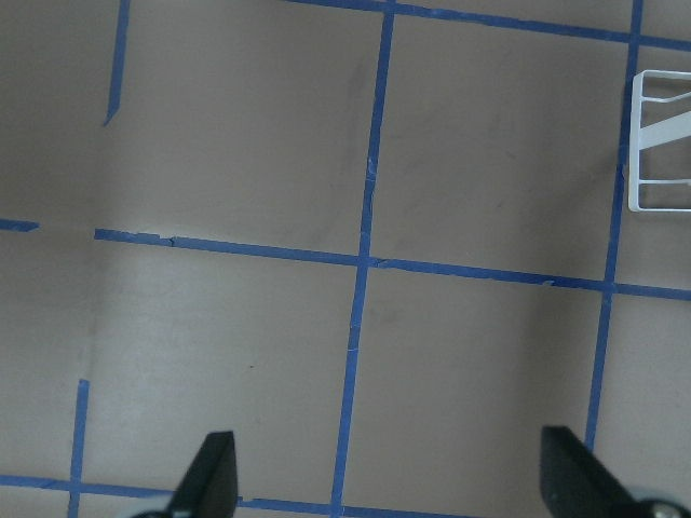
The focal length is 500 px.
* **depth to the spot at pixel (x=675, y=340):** 48.8 centimeters.
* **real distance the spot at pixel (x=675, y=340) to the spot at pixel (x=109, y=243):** 54.9 centimeters.
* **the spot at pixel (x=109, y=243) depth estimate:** 46.7 centimeters.
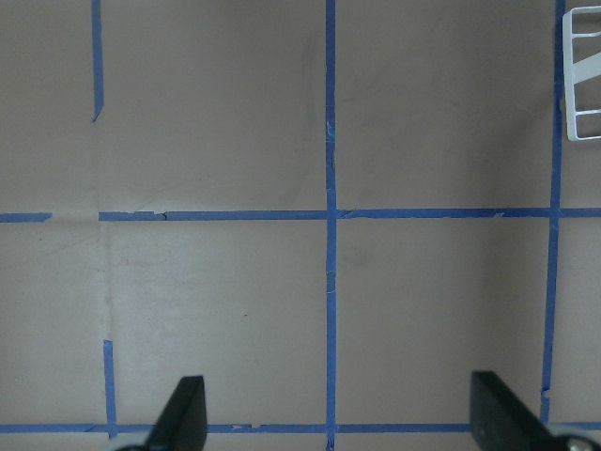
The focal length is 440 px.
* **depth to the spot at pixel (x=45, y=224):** 47.2 centimeters.
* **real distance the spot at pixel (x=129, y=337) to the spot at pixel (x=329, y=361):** 22.2 centimeters.
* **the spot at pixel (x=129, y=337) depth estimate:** 48.3 centimeters.
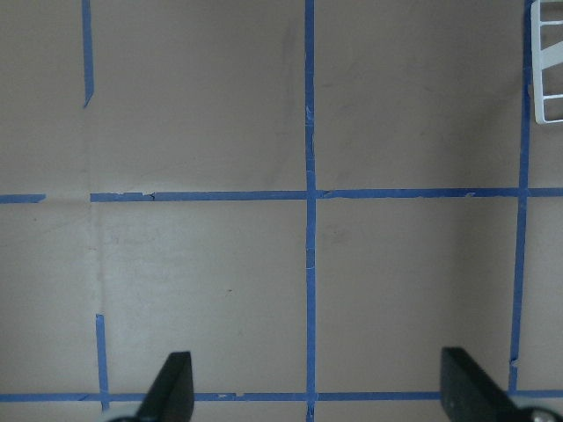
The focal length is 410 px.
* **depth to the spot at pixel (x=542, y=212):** 46.2 centimeters.
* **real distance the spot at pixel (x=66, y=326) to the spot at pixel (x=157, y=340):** 10.9 centimeters.
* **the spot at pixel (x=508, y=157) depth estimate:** 45.6 centimeters.
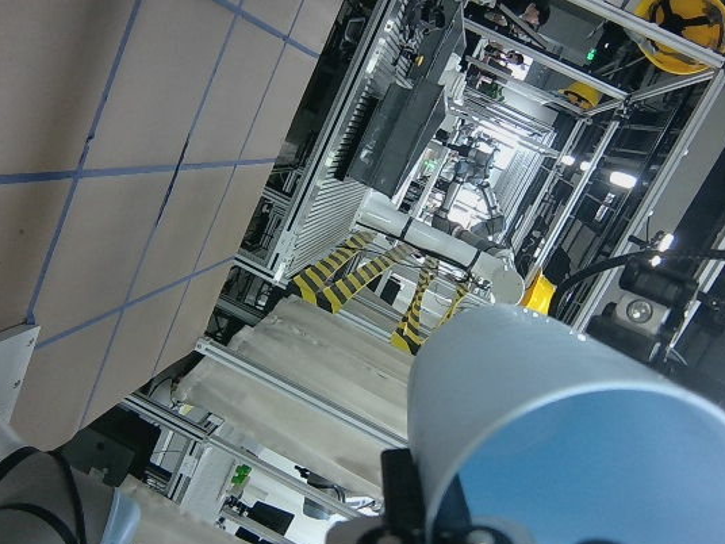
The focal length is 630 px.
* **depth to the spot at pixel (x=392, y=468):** 14.6 centimeters.
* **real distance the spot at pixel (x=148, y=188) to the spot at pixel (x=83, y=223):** 13.6 centimeters.
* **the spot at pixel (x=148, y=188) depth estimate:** 87.8 centimeters.
